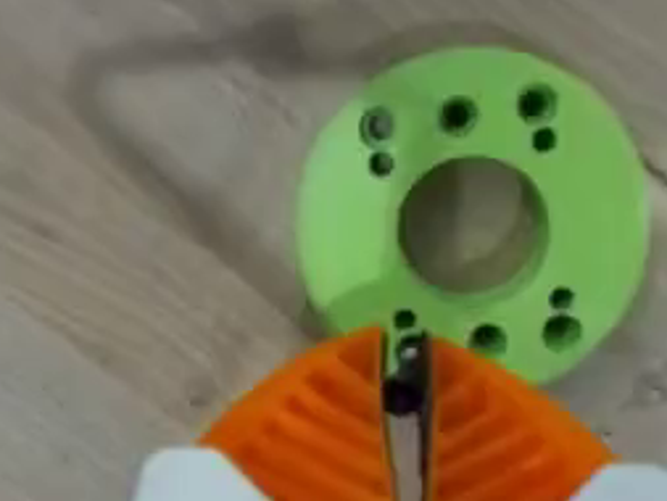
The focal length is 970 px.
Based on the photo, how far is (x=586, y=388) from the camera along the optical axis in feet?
0.875

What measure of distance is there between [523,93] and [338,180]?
50mm

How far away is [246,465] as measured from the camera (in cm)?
16.3

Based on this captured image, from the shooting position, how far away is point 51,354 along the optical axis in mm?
273

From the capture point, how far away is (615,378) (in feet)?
0.870

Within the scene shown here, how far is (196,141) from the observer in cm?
26.0

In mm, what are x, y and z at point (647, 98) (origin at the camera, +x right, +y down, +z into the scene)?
(82, -40, 251)

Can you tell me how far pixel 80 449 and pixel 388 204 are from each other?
0.381 feet

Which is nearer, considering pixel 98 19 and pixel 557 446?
pixel 557 446

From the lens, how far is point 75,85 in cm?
25.9

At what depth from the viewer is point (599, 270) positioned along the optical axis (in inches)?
9.48

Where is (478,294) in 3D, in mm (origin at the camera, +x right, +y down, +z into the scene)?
(39, 12, 255)

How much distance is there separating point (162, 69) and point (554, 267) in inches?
4.46

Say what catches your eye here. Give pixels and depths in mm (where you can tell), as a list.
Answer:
- green disc [475, 206]: 257 mm
- small black screw [402, 381]

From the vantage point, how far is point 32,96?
260 millimetres

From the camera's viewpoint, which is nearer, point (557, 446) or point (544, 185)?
point (557, 446)

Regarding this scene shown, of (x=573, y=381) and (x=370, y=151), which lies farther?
(x=573, y=381)

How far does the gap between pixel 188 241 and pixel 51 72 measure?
0.182 feet
